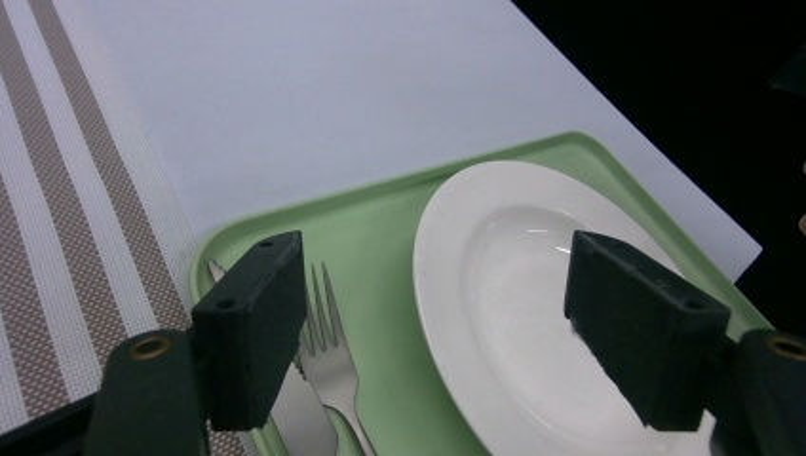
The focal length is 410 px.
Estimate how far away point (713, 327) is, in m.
0.066
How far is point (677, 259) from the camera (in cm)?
35.6
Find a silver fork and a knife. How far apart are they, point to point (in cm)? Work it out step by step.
Silver fork: pixel (337, 367), depth ≈ 19.1 cm
Knife: pixel (303, 420), depth ≈ 17.3 cm
Gap in the image plane ≈ 2.0 cm
Depth gap = 19.1 − 17.3 = 1.8 cm
Distance = √(gap in the image plane² + depth gap²) = √(2.0² + 1.8²) = 2.7 cm
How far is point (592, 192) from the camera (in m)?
0.293
